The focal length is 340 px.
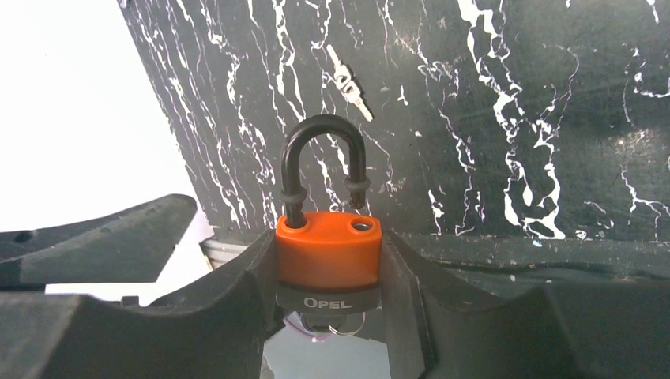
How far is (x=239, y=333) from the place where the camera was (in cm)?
7.9

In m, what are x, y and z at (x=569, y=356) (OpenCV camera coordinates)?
(0.024, 0.017, 0.034)

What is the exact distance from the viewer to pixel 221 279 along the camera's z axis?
0.090 m

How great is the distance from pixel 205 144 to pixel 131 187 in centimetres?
19.6

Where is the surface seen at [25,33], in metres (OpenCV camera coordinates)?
(-0.501, -0.258, 0.549)

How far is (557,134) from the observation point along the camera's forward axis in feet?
0.743

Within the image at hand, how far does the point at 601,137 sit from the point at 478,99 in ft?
0.265

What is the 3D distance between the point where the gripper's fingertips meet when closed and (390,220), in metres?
0.214

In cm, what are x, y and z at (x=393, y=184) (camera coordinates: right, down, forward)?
(5.6, -0.8, 33.5)

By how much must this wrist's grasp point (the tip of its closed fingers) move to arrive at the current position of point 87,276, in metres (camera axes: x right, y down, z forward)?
(-0.125, 0.024, 0.024)

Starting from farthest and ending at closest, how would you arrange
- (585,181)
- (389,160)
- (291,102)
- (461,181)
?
(291,102)
(389,160)
(461,181)
(585,181)

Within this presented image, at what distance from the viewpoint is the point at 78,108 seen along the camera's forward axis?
0.591 m

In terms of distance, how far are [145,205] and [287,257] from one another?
80 millimetres

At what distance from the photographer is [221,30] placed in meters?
0.425

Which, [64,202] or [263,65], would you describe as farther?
[64,202]

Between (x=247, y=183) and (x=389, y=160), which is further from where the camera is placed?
(x=247, y=183)

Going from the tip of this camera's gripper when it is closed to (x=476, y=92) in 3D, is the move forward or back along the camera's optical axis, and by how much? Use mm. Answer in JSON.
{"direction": "forward", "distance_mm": 102}

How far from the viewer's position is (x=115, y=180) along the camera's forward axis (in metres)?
0.623

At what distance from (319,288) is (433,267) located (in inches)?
2.08

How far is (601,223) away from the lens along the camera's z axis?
8.99 inches

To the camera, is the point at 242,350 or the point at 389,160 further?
the point at 389,160

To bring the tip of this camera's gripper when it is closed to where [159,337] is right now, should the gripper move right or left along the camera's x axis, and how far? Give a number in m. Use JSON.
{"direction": "left", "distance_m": 0.023}

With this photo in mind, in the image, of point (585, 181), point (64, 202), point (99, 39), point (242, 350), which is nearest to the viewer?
point (242, 350)

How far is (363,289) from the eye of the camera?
0.136m

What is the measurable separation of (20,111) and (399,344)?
70.3 centimetres

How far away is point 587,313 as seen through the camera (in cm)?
3.3

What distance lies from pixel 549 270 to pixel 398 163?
15.1cm
